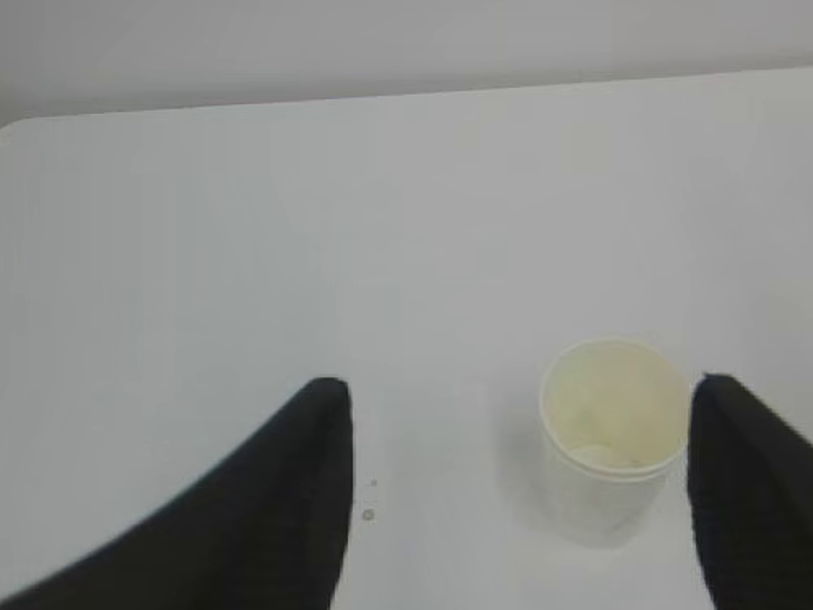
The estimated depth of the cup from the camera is 0.41 metres.
